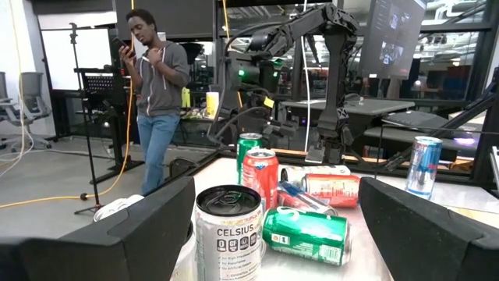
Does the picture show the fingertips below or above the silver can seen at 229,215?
above
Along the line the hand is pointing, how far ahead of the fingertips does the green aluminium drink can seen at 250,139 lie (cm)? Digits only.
39.1
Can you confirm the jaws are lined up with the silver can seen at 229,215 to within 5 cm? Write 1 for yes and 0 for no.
0
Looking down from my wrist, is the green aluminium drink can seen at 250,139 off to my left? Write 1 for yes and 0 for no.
1
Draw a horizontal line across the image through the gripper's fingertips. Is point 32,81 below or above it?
above
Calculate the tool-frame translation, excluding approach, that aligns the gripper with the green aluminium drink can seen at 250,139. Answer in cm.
left: 1.4; down: 11.4
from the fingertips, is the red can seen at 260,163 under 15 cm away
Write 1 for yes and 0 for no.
0
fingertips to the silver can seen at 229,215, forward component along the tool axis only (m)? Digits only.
0.074
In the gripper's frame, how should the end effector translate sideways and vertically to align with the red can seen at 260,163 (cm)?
right: 0.4; down: 12.2
